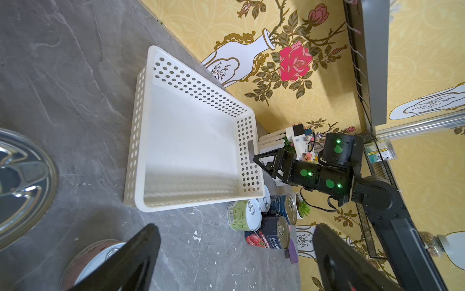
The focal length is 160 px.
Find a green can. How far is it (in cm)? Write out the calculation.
Position in the image: (244, 213)
Opposite edges: (228, 218), (261, 214)
Apparent size = sqrt((261 - 228)**2 + (218 - 214)**2) = 33 px
Physical size ~ 9.1 cm
Depth = focal length * physical size / apparent size = 160 * 9.1 / 33 = 44.1 cm
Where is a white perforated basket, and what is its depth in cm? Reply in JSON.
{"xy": [194, 141], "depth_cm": 40.7}
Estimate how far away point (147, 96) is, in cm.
26.0
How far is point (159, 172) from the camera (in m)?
0.317
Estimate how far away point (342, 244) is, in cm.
7.6
